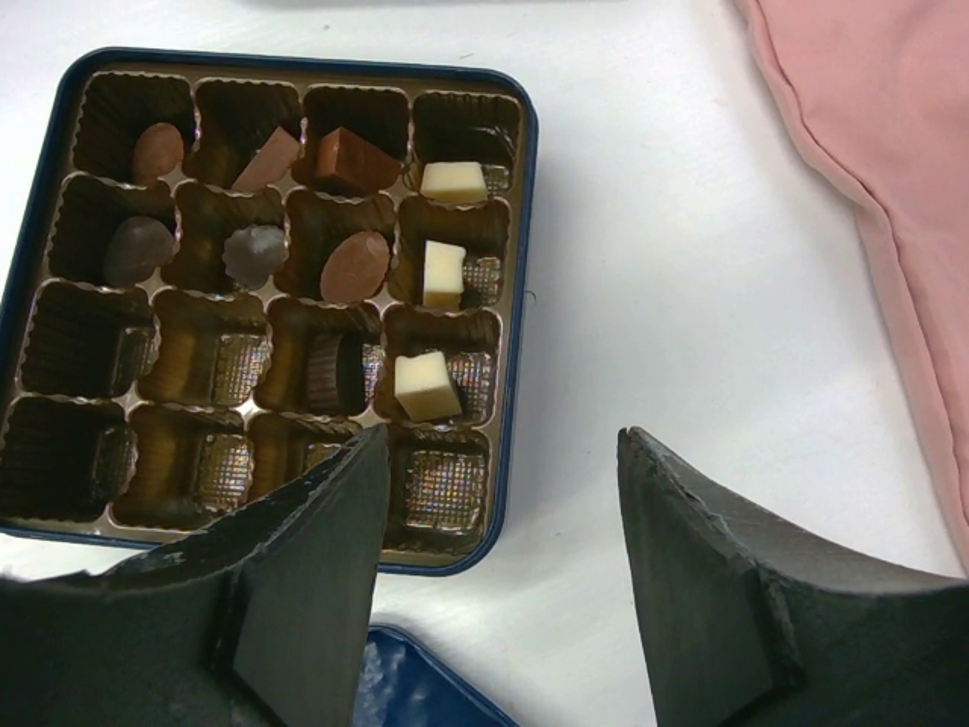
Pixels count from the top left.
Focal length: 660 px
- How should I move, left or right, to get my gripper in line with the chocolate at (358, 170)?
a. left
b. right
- a.
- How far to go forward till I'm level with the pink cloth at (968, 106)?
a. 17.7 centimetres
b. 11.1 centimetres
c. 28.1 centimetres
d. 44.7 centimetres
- a.
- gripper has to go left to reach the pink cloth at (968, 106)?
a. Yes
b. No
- b.
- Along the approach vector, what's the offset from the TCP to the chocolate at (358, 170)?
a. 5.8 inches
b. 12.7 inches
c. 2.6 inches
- a.
